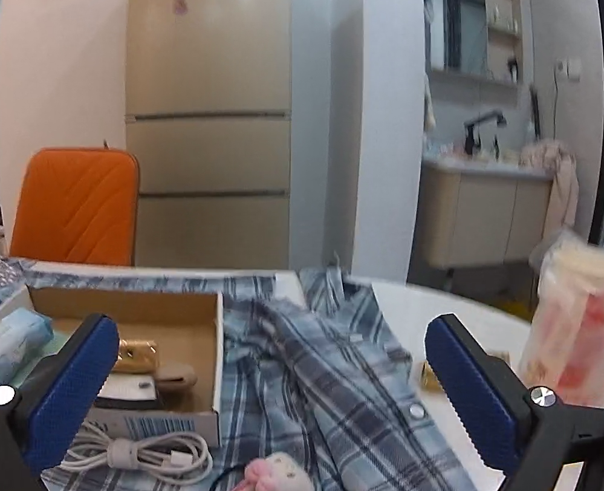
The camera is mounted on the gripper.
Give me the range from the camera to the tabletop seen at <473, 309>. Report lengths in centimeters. Estimated at 45.9 cm.
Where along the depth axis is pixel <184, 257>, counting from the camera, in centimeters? Roughly 117.6 cm.
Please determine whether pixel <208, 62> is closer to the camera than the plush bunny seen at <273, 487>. No
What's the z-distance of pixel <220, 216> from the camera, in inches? Its depth is about 45.2 in.
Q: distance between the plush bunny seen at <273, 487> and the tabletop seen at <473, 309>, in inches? Close to 14.6 in.
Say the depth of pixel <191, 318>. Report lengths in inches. About 15.4 in.
